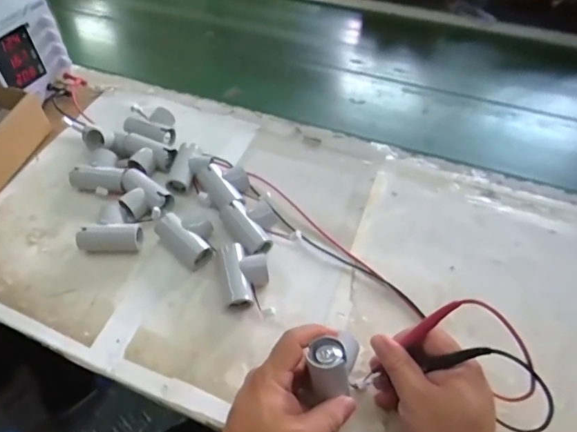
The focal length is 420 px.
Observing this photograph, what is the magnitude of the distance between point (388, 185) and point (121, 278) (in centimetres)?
37.4

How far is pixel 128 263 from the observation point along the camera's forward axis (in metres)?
0.501

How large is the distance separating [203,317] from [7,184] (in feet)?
1.202

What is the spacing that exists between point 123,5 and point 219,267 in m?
1.152

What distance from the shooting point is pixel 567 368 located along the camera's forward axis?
44.2cm

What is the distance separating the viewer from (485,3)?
100.3 centimetres

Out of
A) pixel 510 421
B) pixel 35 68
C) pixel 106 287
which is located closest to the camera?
pixel 510 421

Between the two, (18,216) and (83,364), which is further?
(18,216)

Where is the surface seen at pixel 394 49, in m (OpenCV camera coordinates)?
(0.230, -0.366, 0.934)

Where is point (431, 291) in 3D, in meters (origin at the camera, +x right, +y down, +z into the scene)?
(0.162, 0.087, 0.489)

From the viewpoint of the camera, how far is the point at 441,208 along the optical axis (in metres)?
0.567

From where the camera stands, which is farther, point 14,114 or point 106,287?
point 14,114

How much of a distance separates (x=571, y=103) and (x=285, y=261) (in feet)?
1.889

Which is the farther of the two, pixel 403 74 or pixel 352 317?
pixel 403 74

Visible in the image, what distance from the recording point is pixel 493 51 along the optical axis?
2.536ft

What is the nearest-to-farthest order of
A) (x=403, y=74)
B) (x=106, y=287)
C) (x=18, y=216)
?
(x=106, y=287) < (x=18, y=216) < (x=403, y=74)

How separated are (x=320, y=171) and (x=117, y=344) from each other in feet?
1.124

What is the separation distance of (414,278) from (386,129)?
302mm

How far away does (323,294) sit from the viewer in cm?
48.2

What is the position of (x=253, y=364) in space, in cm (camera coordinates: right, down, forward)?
(-3.7, 15.5, 43.1)

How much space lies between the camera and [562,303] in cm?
48.4

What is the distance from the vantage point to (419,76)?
0.933 metres

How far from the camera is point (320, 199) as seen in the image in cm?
56.5
